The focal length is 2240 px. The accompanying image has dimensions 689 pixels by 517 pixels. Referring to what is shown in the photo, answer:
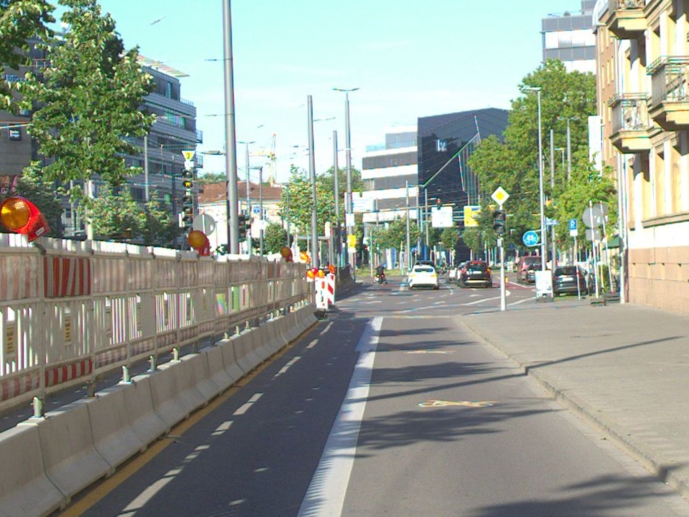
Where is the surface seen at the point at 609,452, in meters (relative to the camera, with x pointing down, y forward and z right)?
(1.45, 16.83, 1.99)

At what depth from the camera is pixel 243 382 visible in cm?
2581

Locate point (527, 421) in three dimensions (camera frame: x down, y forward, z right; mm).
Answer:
(1469, 20259, 1657)

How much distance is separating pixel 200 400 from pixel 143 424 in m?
3.86

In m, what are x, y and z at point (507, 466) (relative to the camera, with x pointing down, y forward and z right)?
(1.44, 15.61, 1.13)

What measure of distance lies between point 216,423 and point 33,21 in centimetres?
893

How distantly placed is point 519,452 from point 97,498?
428 centimetres

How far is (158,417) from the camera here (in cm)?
1801

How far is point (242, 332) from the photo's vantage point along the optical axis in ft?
95.0

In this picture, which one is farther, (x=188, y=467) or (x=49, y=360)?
(x=188, y=467)

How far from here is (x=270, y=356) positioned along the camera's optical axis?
3140 cm

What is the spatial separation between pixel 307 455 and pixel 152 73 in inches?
837

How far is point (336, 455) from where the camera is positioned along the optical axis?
1660 cm

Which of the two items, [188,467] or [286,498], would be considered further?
[188,467]

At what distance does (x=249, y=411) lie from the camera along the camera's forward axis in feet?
71.3

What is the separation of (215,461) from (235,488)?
2068 mm

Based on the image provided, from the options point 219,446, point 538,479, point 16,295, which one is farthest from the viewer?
point 219,446

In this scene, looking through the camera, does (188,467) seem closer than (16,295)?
No

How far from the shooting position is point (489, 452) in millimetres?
16862

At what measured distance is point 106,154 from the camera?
1479 inches

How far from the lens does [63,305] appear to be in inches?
553

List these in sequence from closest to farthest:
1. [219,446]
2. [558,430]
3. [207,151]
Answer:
1. [219,446]
2. [558,430]
3. [207,151]

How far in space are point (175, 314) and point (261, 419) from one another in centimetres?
124
